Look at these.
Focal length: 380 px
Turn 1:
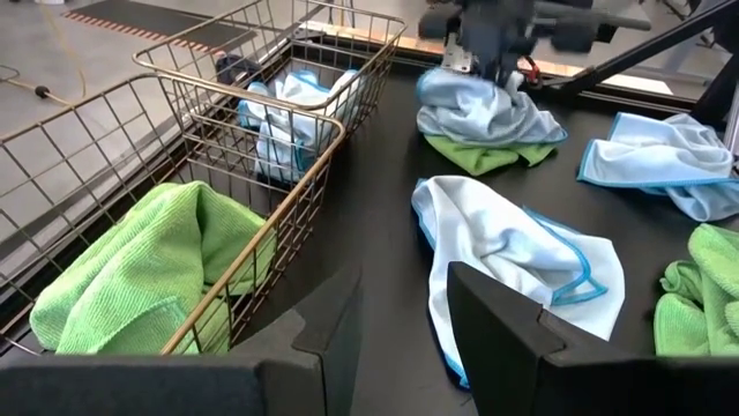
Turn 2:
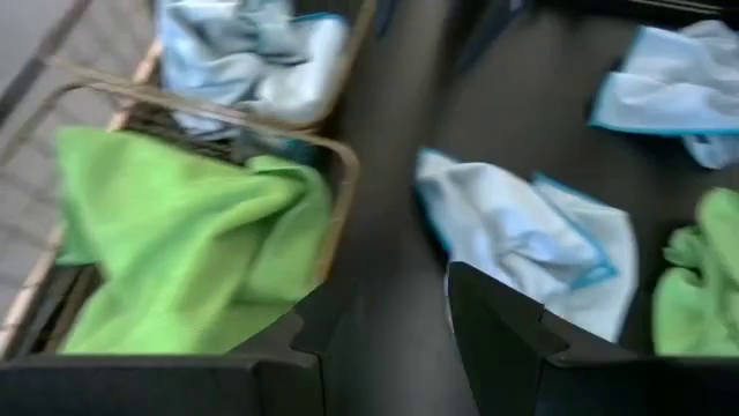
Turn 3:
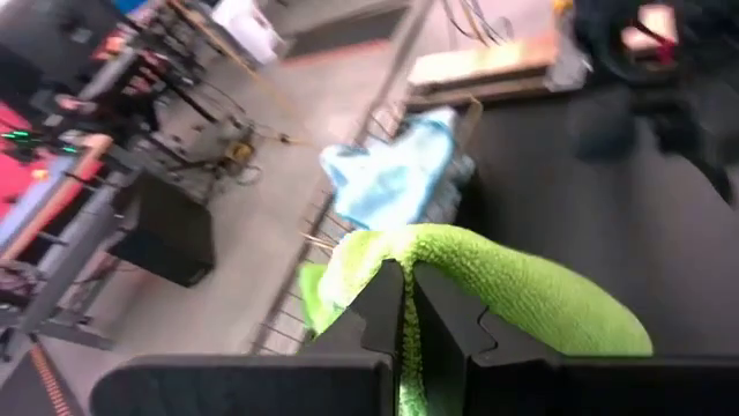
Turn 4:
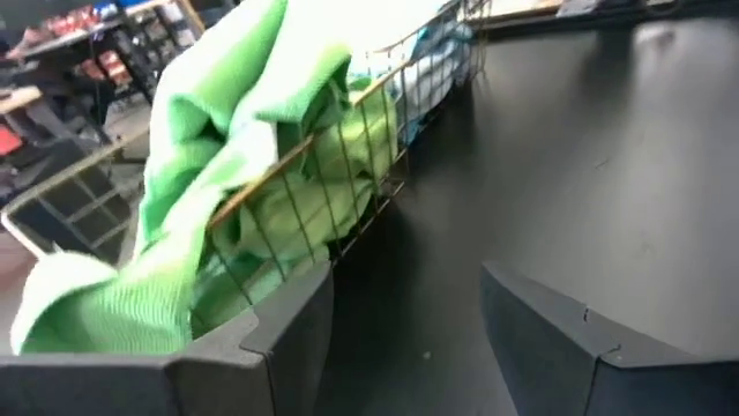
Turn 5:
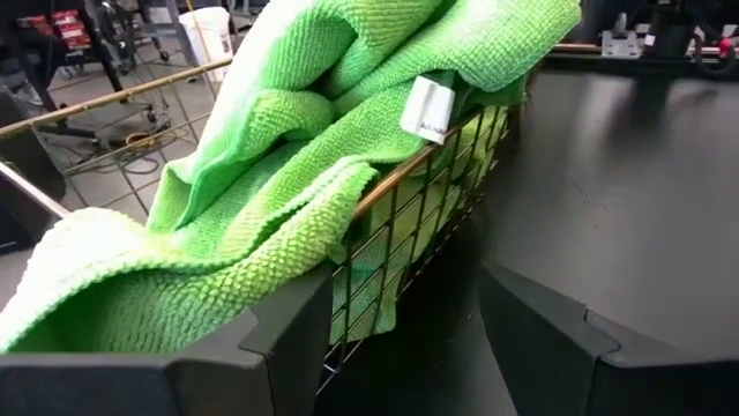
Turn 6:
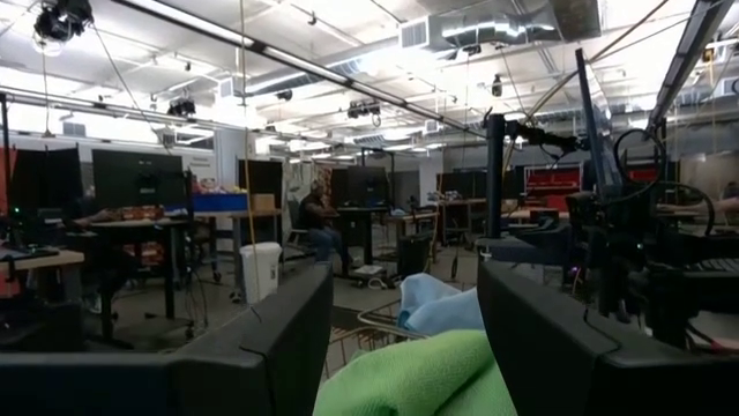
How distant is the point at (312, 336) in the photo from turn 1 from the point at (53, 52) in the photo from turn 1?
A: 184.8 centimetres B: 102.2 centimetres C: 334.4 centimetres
C
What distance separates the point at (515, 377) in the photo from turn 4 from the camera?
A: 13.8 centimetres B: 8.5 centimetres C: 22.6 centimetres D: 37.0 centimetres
B
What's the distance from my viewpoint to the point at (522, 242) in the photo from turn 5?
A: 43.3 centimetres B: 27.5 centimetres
B
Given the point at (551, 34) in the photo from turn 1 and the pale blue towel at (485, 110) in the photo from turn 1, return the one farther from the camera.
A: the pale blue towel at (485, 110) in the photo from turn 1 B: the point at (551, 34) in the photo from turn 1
A
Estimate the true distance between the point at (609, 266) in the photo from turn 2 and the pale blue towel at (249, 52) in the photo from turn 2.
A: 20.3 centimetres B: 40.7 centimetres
B
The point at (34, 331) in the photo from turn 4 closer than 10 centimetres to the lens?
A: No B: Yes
A
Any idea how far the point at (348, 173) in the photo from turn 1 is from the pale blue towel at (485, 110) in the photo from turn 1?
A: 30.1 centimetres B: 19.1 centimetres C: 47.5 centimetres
B
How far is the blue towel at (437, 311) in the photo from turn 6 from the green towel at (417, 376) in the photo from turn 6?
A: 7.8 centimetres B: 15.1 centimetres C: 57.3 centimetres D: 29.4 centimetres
D
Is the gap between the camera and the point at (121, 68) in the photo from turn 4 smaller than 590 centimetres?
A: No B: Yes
B
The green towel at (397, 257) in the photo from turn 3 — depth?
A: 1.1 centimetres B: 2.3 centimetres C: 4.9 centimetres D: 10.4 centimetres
D
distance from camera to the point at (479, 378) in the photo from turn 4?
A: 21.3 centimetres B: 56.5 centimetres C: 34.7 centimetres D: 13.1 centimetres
A
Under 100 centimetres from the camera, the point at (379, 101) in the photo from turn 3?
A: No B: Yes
A
